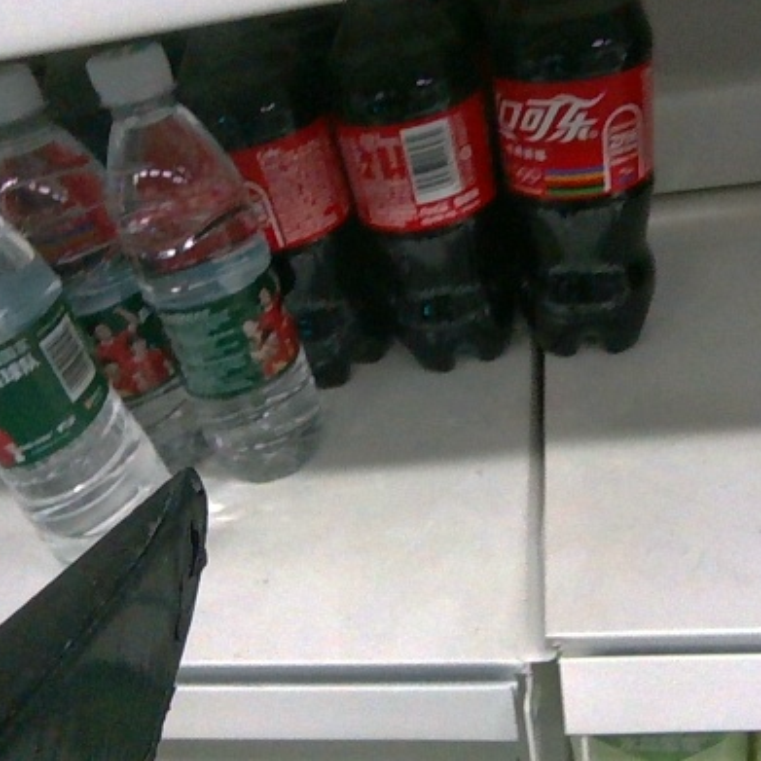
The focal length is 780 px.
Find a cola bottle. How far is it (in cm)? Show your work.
Location: (573, 51)
Edge pixels: (497, 110), (651, 107)
Apparent span = √((651 - 497)² + (110 - 107)²) = 154 px
True span ≈ 7.3 cm
Distance = focal length · true span / apparent span = 780 · 7.3 / 154 = 37.0 cm
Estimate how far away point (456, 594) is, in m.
0.338
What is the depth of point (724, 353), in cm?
42.1
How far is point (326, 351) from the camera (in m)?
0.447
